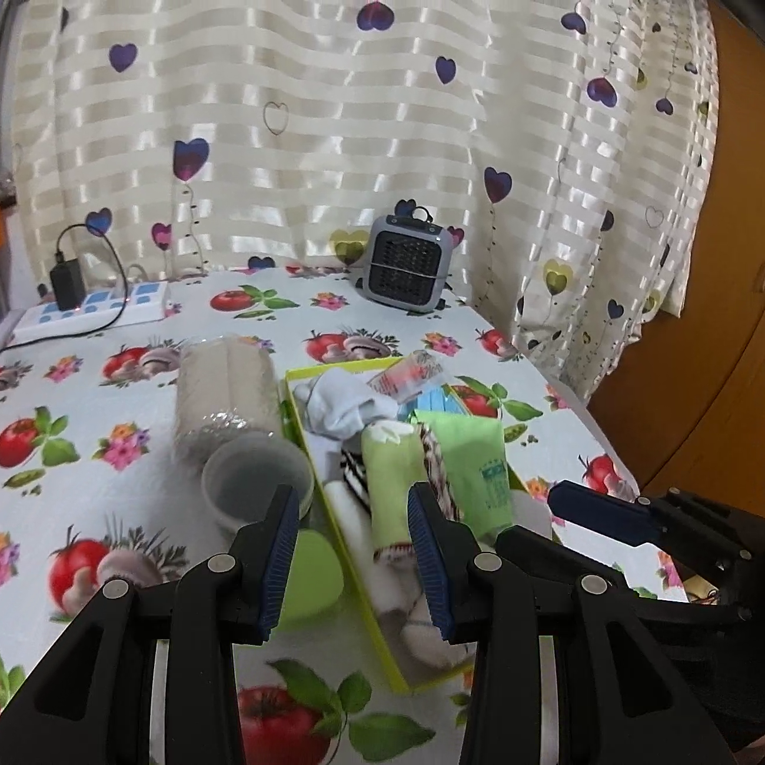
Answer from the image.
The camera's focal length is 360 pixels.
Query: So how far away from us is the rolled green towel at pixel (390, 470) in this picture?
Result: 9.1 inches
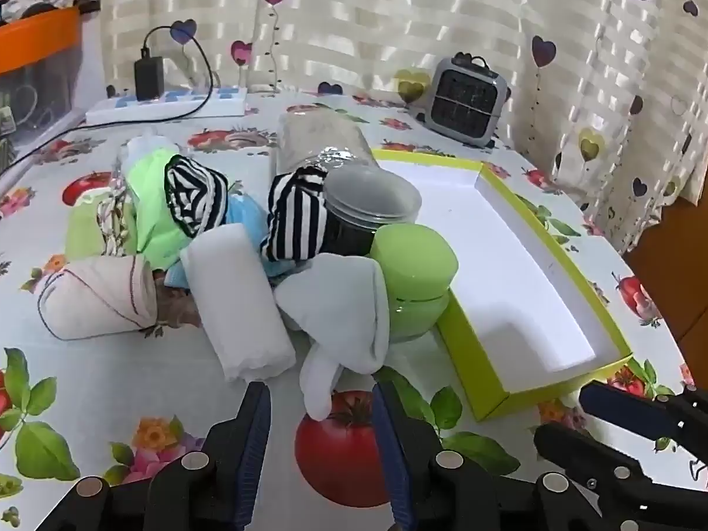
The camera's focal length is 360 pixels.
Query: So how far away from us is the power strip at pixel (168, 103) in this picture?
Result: 17.3 inches
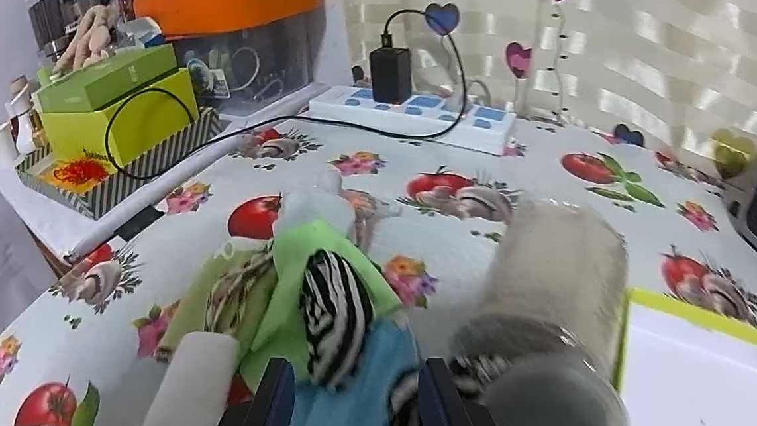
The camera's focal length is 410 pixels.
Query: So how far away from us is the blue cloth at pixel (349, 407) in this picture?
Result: 7.7 inches
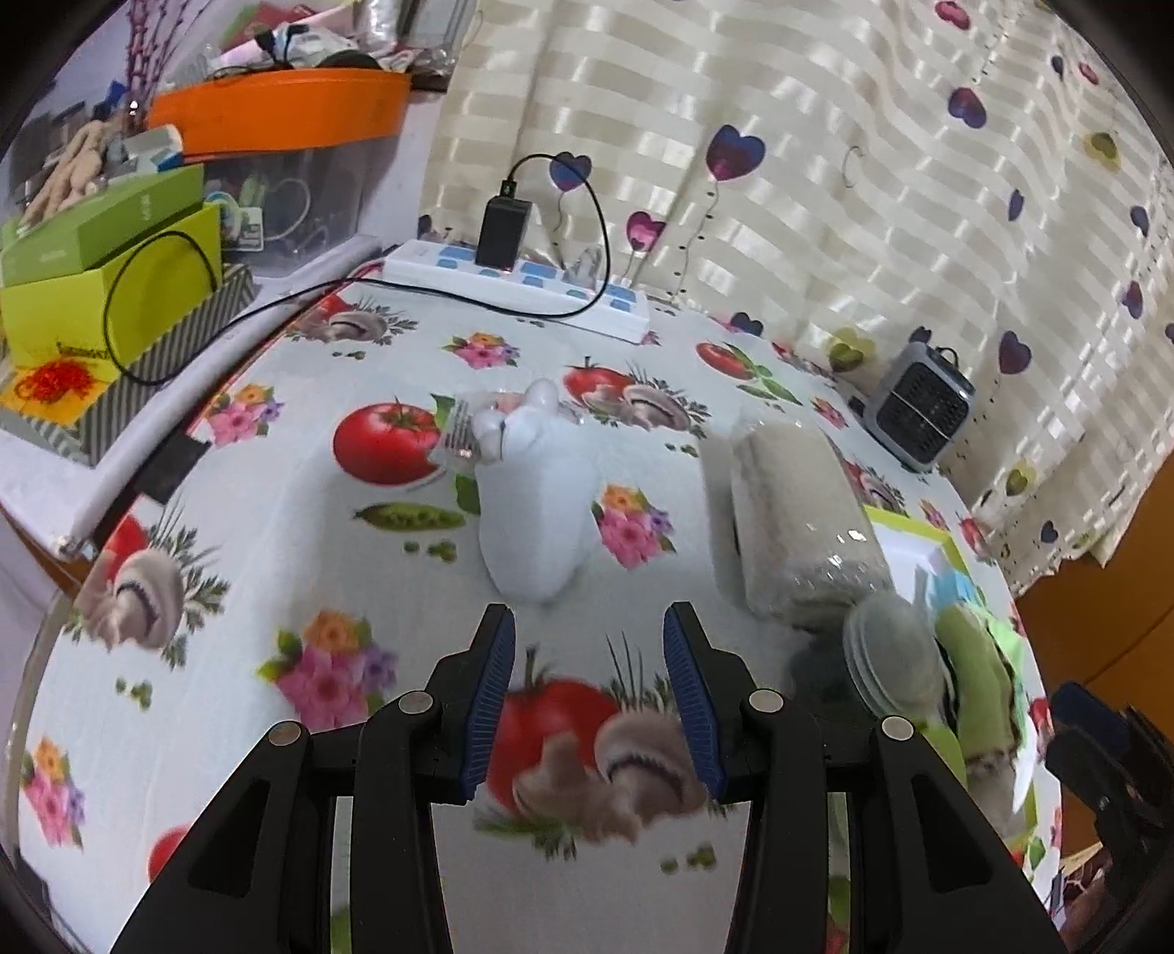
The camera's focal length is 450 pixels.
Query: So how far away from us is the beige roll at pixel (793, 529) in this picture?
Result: 8.2 inches
